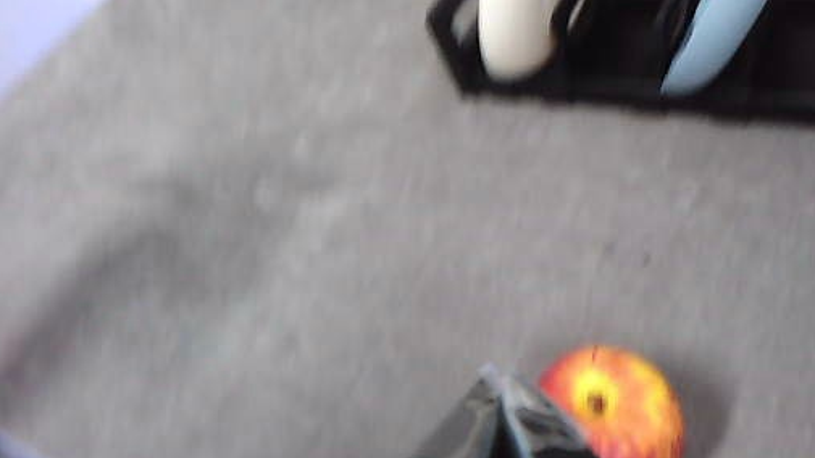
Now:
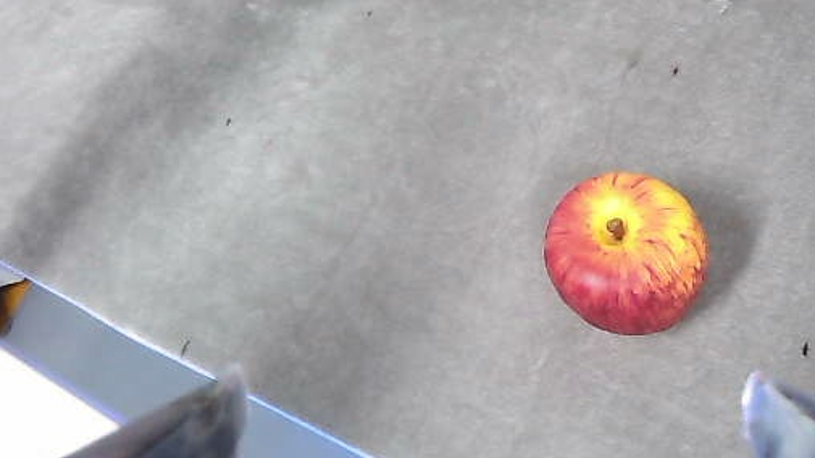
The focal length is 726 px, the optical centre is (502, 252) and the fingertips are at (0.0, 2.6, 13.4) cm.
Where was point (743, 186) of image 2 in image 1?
[713, 364]
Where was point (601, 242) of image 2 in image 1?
[582, 414]
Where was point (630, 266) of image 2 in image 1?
[611, 437]
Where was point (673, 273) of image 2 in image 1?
[652, 446]
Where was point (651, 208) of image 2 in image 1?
[629, 384]
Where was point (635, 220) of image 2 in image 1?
[614, 394]
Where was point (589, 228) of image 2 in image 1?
[571, 400]
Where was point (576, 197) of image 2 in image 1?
[559, 371]
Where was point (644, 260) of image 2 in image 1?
[624, 432]
